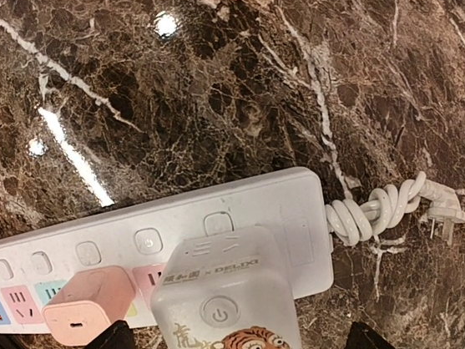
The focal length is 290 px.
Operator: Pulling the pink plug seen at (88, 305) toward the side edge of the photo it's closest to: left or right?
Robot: left
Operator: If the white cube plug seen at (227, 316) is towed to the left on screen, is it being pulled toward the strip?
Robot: yes
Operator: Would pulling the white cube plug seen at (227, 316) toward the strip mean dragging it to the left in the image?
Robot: yes
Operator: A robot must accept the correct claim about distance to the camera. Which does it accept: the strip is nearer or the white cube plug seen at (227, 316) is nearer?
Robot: the white cube plug is nearer
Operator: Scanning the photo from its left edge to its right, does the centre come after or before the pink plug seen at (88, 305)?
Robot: after
